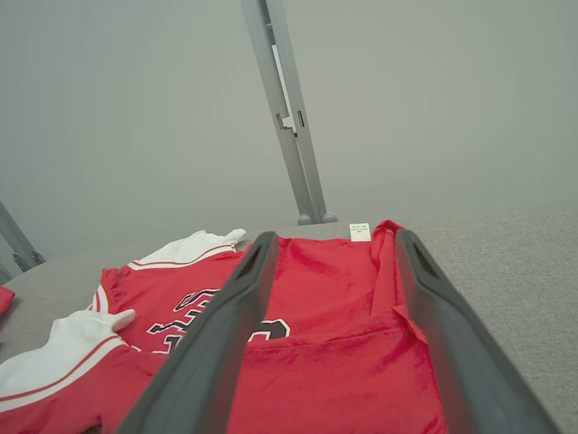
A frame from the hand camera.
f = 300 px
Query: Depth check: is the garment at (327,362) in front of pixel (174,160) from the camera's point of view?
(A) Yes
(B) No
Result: (A) Yes
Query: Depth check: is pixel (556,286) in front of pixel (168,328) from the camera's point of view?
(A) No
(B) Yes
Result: (B) Yes
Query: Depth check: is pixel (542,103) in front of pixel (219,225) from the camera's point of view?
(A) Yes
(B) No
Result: (A) Yes
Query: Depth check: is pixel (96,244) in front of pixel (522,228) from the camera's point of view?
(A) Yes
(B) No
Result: (B) No
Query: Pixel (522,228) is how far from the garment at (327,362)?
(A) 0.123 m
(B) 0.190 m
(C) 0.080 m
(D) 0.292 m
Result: (D) 0.292 m
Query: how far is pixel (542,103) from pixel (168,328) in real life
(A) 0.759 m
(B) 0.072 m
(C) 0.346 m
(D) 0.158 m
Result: (A) 0.759 m
